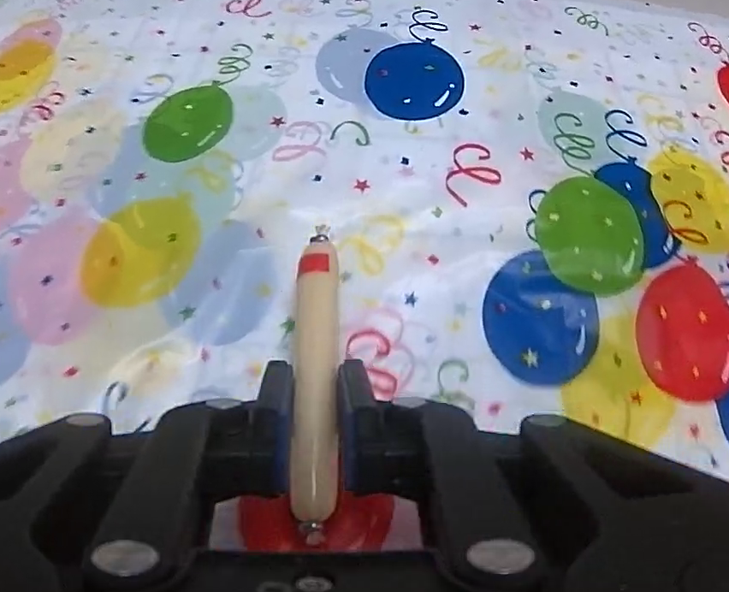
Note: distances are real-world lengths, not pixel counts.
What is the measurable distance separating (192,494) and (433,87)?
0.227m

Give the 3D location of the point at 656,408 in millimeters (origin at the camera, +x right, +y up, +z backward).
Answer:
(95, -38, -190)

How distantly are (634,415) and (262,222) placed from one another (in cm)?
14.3

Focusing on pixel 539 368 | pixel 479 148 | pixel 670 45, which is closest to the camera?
pixel 539 368

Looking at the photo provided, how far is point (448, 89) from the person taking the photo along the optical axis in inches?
10.34

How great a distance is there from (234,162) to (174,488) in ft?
0.606

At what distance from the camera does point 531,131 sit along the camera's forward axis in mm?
251

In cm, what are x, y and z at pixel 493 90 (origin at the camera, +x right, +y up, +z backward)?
(5.7, 8.8, -26.2)

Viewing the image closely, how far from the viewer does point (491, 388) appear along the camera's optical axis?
19.4cm

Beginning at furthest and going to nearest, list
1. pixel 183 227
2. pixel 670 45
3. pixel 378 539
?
pixel 670 45 > pixel 183 227 > pixel 378 539

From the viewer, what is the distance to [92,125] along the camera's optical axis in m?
0.248

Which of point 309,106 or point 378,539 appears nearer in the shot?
point 378,539

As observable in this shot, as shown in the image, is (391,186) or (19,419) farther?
(391,186)

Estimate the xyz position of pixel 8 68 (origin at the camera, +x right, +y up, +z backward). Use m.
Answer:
(-0.179, 0.112, -0.271)

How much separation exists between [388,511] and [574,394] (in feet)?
0.225

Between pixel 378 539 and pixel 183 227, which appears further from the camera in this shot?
pixel 183 227

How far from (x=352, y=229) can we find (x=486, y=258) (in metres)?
0.048

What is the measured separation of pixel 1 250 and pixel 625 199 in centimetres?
24.2

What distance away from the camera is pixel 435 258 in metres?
0.218

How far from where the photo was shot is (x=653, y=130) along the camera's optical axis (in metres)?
0.254

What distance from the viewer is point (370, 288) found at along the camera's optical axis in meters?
0.211

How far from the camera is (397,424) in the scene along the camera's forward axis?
0.104m

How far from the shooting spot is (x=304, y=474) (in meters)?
0.129
